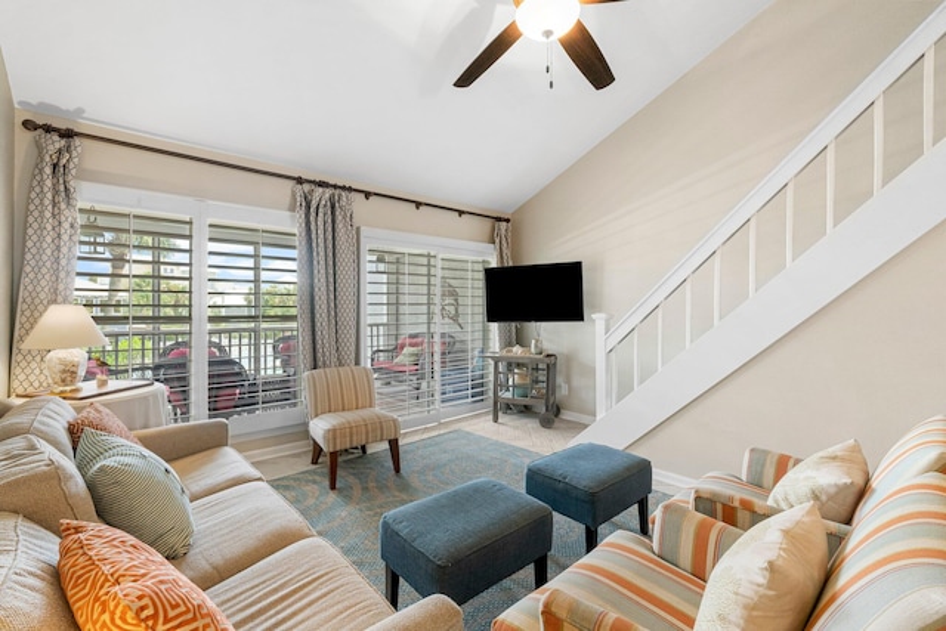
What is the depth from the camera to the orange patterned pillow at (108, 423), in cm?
162.7
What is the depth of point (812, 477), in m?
1.287
